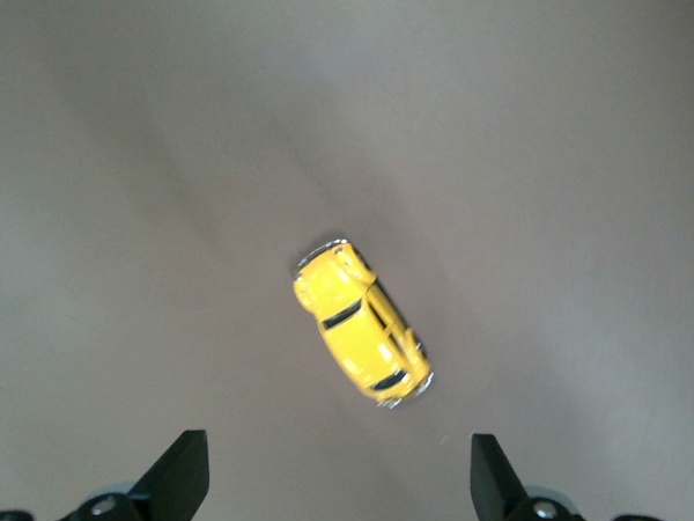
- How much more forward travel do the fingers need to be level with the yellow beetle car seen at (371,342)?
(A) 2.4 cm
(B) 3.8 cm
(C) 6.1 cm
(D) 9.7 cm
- D
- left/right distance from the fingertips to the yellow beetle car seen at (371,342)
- 1.1 cm to the right
